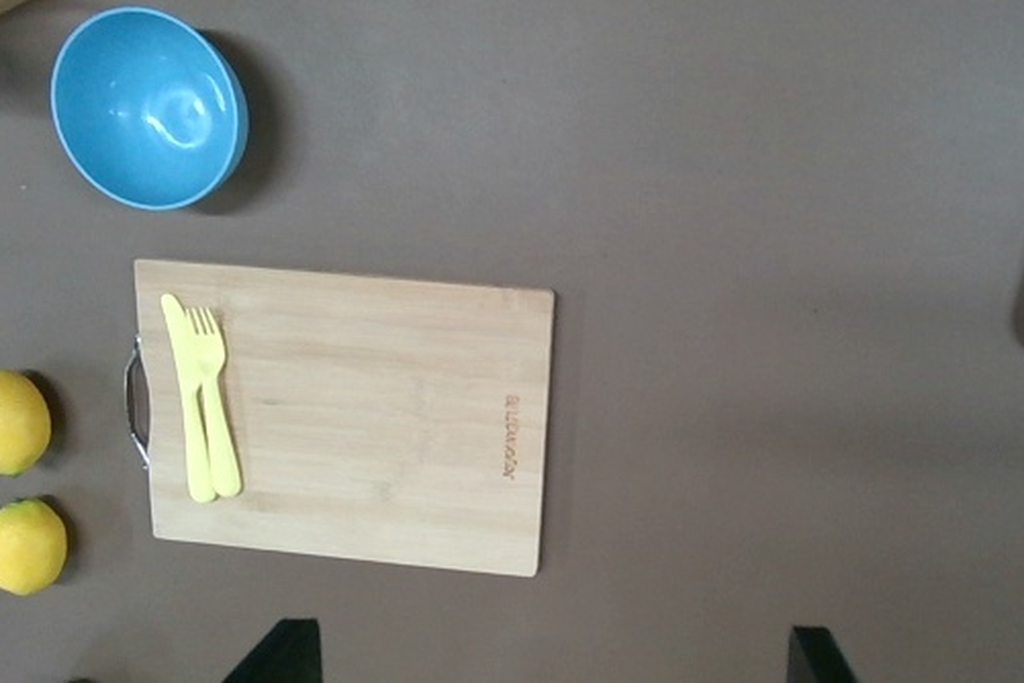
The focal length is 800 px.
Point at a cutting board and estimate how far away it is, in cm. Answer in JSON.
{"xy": [387, 401], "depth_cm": 63.0}
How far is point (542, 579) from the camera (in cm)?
67.1
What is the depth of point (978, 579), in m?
0.65
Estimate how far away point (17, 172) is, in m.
0.61
